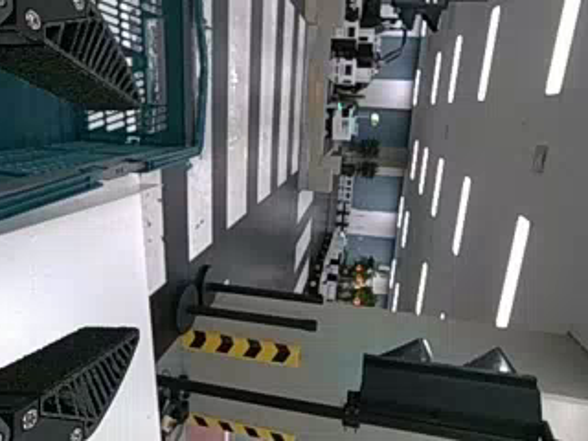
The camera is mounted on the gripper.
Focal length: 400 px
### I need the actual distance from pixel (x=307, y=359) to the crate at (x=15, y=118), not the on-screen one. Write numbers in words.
two hundred thirty-nine centimetres

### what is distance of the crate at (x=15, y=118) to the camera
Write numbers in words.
thirty-nine centimetres

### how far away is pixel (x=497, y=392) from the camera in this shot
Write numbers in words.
one hundred sixty-five centimetres

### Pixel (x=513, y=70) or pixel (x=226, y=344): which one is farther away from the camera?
pixel (x=513, y=70)

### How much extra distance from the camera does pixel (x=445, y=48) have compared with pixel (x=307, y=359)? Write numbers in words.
six hundred eighteen centimetres

